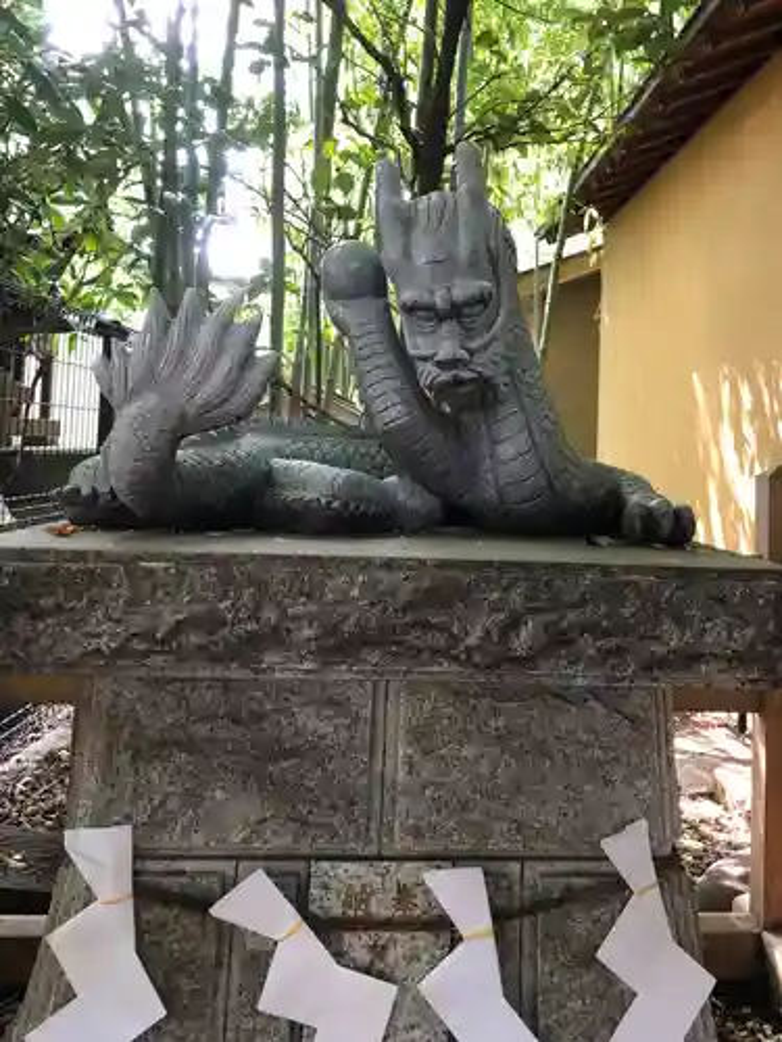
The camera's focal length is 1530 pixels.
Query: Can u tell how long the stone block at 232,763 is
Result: ~1.3ft
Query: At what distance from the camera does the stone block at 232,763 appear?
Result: ~6.6ft
